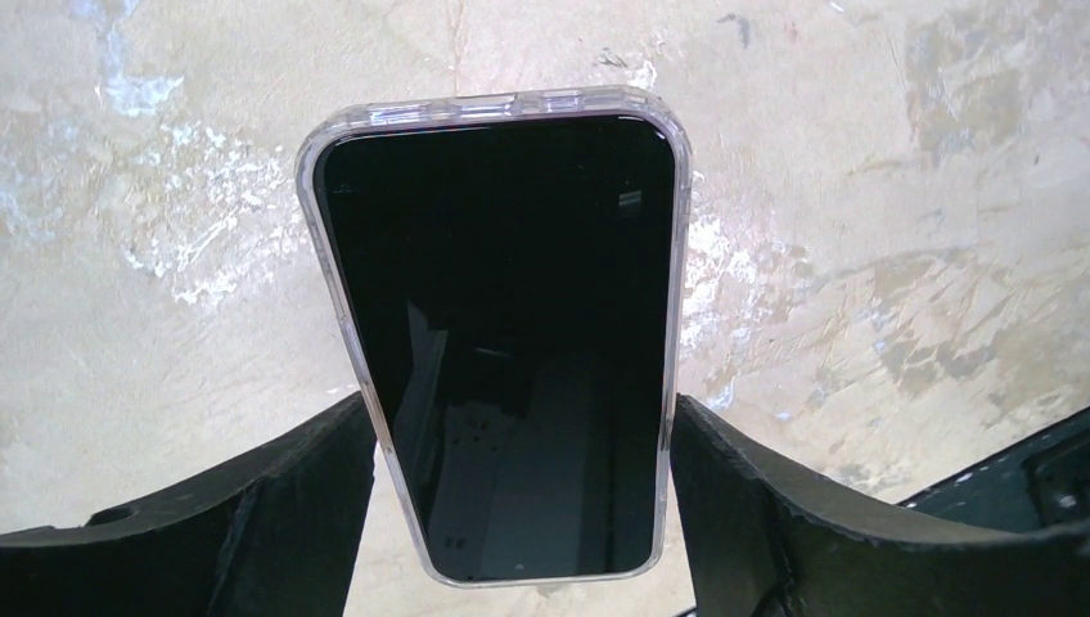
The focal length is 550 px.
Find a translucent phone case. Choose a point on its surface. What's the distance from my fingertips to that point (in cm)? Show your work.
Where the fingertips would meet: at (523, 404), depth ≈ 14.8 cm
Translucent phone case: at (611, 99), depth ≈ 10.0 cm
Ahead = object depth - fingertip depth = 10.0 - 14.8 = -4.8 cm
Right of the fingertips ≈ 1.8 cm
Down from the fingertips ≈ -6.3 cm
Total distance = sqrt(ahead^2 + right^2 + down^2) = sqrt((-4.8)^2 + 1.8^2 + (-6.3)^2) = 8.1 cm
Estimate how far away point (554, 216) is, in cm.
10.8
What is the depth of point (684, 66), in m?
0.28
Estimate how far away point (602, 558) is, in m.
0.16
